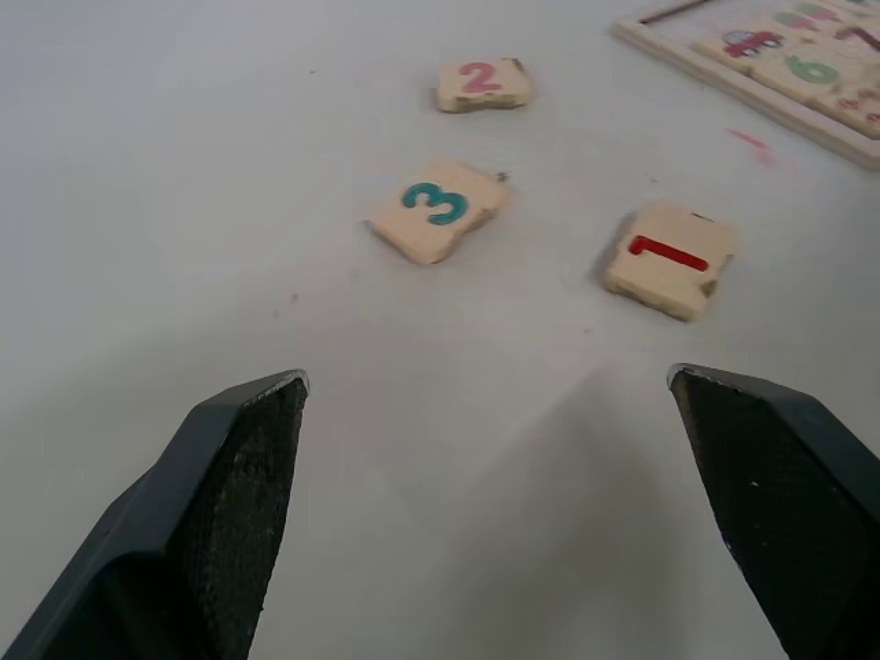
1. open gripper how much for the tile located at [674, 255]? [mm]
~27mm
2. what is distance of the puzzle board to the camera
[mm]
~203mm
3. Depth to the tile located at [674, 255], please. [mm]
~148mm
